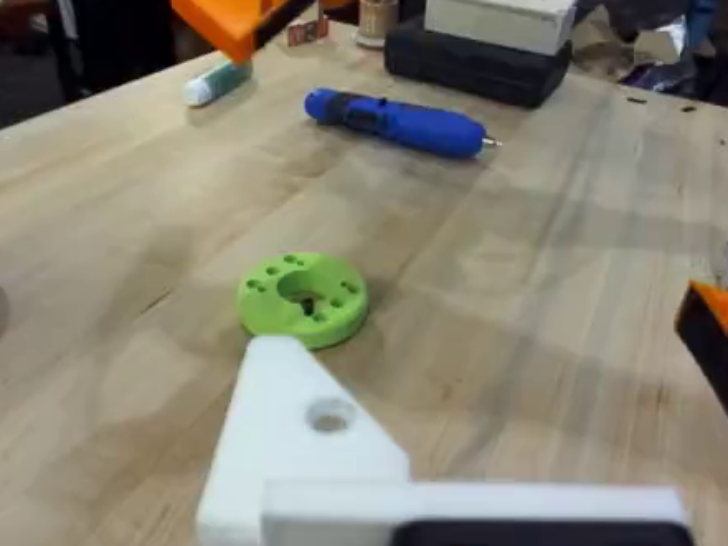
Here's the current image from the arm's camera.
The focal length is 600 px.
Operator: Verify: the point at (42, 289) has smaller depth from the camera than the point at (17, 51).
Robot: yes
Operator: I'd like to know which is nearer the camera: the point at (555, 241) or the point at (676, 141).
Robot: The point at (555, 241).
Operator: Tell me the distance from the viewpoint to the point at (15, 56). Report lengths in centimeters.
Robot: It's 332 centimeters away.
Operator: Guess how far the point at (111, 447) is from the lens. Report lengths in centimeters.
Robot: Approximately 33 centimeters.
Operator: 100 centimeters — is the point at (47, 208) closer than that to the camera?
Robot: yes
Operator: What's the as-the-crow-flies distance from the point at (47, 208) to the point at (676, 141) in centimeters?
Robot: Looks like 70 centimeters.
